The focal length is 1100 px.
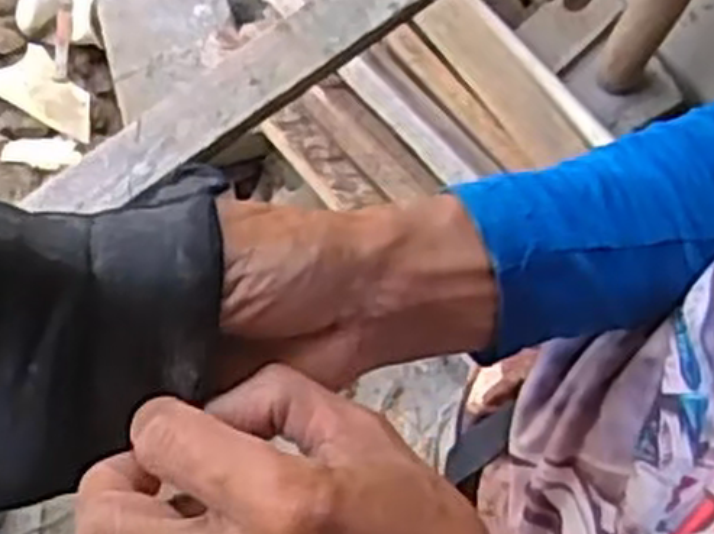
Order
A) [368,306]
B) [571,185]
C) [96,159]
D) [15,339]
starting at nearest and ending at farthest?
1. [15,339]
2. [368,306]
3. [571,185]
4. [96,159]

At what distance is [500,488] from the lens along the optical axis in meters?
0.562

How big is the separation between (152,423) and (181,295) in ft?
0.156

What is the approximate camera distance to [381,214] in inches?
15.93

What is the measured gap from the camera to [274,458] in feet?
1.041

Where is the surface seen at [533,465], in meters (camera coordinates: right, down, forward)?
(0.082, 0.092, 0.516)

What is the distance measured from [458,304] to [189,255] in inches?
4.44

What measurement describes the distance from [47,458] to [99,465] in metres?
0.017

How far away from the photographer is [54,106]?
167.2 cm

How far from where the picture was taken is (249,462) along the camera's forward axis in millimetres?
316

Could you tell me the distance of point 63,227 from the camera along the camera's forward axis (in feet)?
1.151

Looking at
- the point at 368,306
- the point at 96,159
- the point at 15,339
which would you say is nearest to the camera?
the point at 15,339

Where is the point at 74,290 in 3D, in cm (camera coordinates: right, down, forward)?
(-8.8, 0.7, 34.0)

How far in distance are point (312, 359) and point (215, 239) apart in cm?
5.8

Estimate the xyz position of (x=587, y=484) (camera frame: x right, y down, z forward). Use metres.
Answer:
(0.101, 0.095, 0.486)

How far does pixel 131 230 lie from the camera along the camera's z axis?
0.354 m

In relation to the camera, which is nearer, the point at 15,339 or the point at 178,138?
the point at 15,339

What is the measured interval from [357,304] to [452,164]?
966mm

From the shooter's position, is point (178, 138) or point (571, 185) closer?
point (571, 185)

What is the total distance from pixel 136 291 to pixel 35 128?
1363mm

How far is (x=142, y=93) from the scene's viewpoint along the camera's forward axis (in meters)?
1.600

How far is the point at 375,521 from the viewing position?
323 mm
